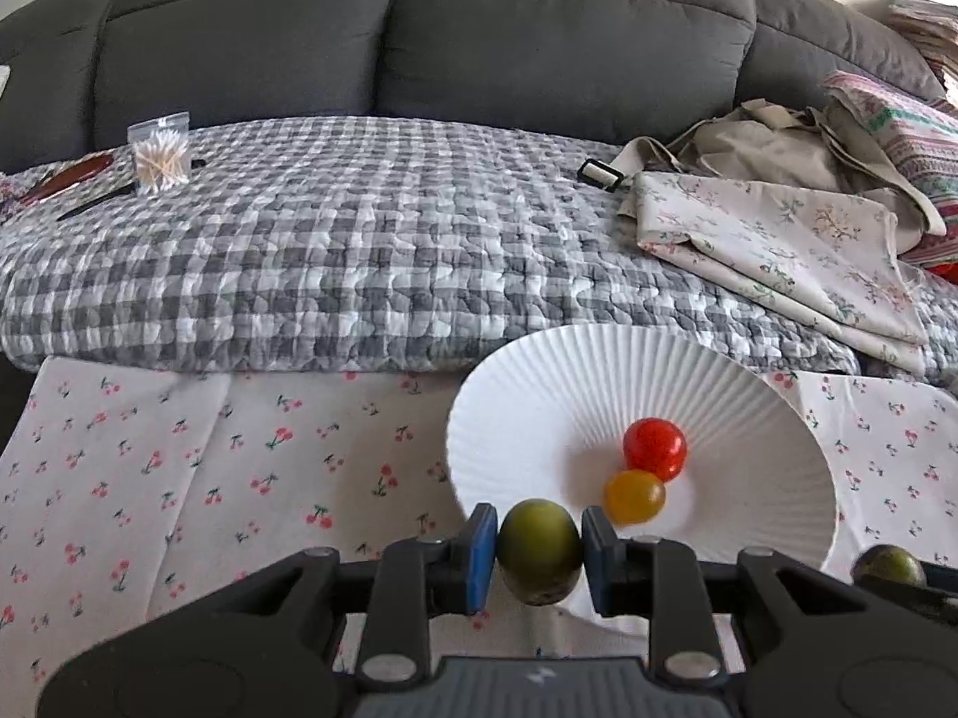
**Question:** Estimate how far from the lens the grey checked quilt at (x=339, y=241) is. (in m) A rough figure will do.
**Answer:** 0.33 meters

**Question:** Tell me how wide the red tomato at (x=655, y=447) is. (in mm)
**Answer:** 37 millimeters

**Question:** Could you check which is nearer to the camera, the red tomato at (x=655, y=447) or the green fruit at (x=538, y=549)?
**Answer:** The green fruit

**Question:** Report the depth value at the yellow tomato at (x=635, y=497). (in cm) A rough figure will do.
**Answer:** 25 centimeters

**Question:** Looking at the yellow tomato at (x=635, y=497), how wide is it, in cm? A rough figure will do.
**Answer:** 3 centimeters

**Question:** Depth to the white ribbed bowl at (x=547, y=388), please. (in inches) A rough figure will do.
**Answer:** 12 inches

